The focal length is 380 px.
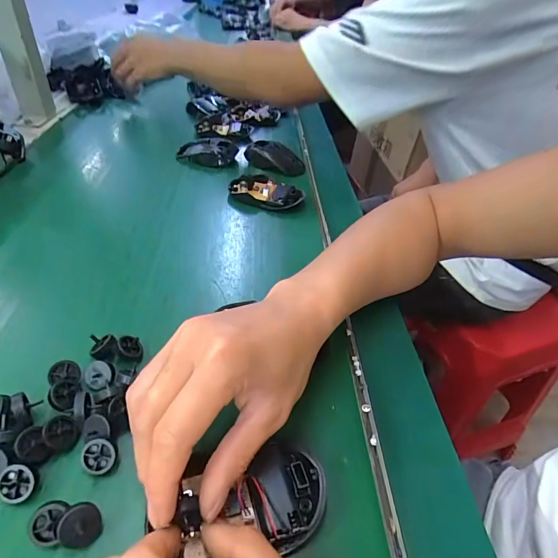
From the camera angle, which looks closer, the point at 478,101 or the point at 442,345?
the point at 478,101

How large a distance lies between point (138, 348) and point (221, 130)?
46.6 centimetres

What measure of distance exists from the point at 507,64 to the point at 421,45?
108 millimetres

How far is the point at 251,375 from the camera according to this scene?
18.2 cm

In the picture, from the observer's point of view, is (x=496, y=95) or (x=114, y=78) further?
(x=114, y=78)

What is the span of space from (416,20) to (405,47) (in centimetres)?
3.0

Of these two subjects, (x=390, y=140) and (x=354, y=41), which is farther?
(x=390, y=140)

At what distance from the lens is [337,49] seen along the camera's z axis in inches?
18.97

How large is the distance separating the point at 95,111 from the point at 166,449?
2.443 feet

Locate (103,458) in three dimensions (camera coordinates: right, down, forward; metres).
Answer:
(-0.103, 0.105, 0.220)

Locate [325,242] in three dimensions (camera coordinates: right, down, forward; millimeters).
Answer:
(55, -43, 447)

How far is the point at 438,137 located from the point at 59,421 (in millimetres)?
626

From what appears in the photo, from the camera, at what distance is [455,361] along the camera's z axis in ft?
2.30

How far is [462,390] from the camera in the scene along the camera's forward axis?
70.5cm

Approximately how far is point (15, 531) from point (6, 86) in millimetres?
678

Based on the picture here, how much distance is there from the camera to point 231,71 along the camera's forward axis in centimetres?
54.8

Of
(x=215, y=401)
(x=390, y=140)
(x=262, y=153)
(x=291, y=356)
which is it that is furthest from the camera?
(x=390, y=140)

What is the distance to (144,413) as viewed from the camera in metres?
0.18

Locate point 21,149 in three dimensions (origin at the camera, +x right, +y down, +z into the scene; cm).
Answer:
(-34.4, -17.2, 50.3)

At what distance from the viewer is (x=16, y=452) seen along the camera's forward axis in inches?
8.42

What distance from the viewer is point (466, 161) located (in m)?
0.66

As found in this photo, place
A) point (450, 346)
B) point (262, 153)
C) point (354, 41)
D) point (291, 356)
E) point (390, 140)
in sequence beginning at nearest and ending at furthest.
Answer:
point (291, 356)
point (354, 41)
point (262, 153)
point (450, 346)
point (390, 140)

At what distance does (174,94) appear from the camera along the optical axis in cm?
73.6
